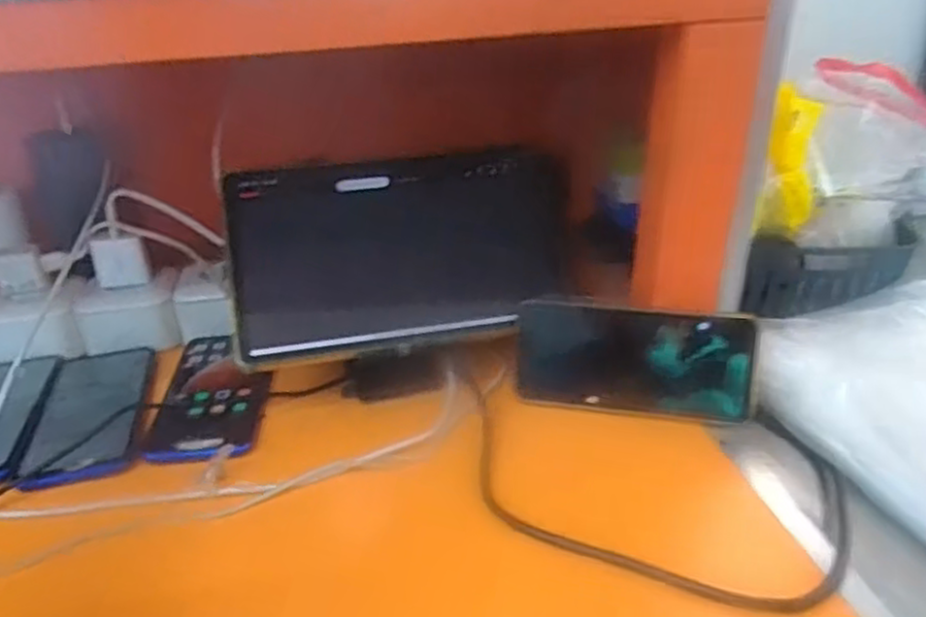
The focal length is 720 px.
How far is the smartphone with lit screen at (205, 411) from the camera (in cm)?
56.4
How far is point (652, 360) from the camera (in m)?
0.511
